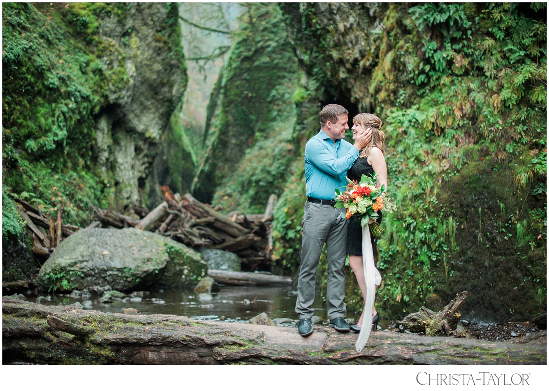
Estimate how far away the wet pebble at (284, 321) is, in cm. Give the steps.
Edges: (272, 321), (293, 320)
Actual span ≈ 35.2 cm
Span in the image = √((293 − 272)² + (321 − 320)²) = 21 px
Focal length ≈ 410 px
Distance from the camera = focal length × actual span ÷ span in the image = 410 × 35.2 ÷ 21 = 687.2 cm
